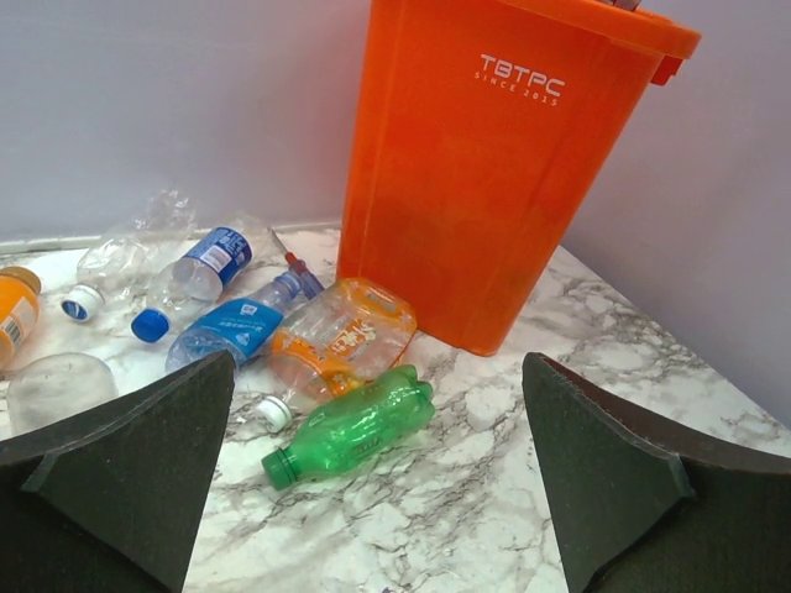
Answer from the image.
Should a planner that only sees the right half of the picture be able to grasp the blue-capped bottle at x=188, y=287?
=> no
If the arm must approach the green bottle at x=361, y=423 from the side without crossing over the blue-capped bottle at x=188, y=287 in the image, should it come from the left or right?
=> right
